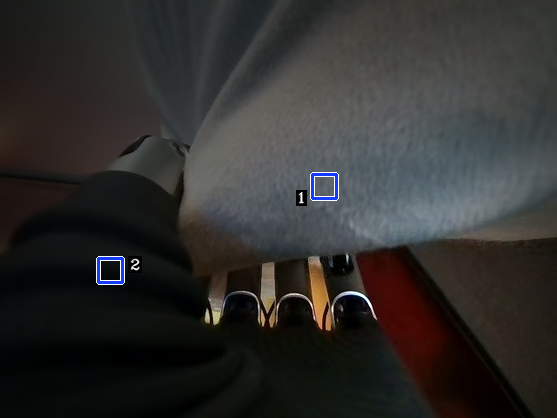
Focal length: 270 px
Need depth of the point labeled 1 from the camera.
0.066 meters.
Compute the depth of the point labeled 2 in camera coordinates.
0.048 meters.
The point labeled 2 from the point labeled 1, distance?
0.048 meters.
